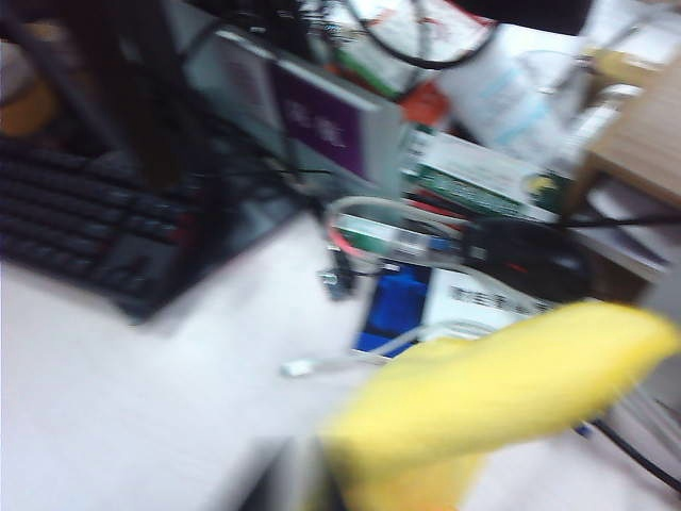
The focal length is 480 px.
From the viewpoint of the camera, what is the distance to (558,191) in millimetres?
418

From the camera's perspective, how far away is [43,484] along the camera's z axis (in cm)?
38.2

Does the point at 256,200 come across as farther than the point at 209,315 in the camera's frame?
Yes

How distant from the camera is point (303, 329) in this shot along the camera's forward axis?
0.44 meters

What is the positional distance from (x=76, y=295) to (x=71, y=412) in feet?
0.40

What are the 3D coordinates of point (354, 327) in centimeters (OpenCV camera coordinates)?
(0.8, 6.7, 44.1)

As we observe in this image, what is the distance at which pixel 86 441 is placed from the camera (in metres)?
0.40

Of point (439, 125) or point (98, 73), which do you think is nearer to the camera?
point (98, 73)

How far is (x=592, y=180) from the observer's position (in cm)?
37.4

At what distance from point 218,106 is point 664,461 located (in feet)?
1.71

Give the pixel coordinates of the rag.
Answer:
(500, 394)

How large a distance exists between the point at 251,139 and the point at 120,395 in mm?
281

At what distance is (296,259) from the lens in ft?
1.61

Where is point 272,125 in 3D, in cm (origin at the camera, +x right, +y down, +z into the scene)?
(-7.4, -12.9, 48.3)

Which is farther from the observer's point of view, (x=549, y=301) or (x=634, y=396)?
(x=549, y=301)

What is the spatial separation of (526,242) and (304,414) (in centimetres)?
23.0

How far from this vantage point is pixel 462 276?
43.5 centimetres

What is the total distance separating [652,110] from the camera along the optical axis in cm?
37.9
